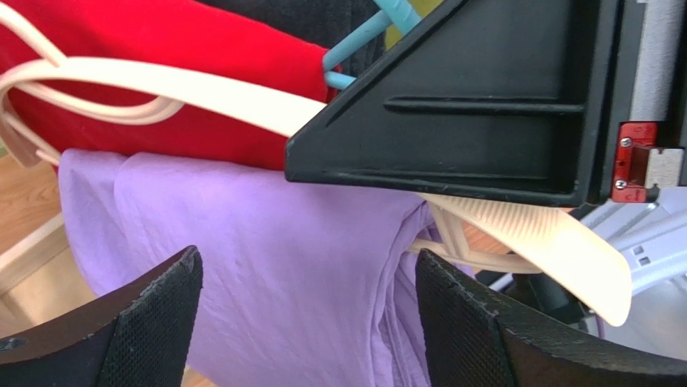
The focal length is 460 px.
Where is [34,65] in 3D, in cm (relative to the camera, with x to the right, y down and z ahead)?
(-15.2, -6.3, 21.6)

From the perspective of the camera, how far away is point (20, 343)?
0.07 metres

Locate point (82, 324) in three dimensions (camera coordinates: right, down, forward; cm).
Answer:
(-5.1, 2.6, 8.6)

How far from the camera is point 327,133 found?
13.7cm

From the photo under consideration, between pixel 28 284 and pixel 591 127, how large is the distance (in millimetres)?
604

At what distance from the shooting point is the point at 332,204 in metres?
0.20

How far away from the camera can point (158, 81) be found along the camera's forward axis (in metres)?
0.18

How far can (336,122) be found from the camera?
0.14 m

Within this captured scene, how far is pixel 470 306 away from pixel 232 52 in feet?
0.54

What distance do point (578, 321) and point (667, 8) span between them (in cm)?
43.0

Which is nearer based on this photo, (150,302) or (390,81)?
(150,302)

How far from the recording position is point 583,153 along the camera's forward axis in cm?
11.5

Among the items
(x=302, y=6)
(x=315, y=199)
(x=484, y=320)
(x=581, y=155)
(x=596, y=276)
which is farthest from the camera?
(x=302, y=6)

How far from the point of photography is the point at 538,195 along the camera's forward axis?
0.397ft

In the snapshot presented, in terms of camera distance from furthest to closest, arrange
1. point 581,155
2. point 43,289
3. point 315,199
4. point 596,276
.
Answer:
point 43,289, point 315,199, point 596,276, point 581,155

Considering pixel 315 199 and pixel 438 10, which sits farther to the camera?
pixel 315 199

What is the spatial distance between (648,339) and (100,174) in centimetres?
70.7

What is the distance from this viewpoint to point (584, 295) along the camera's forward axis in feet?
0.52

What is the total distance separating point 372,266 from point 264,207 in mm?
60

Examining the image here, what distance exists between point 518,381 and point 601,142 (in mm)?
68

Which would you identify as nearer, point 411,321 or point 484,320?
point 484,320

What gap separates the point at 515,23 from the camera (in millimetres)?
122

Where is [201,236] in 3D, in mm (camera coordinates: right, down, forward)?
(-74, 22, 233)
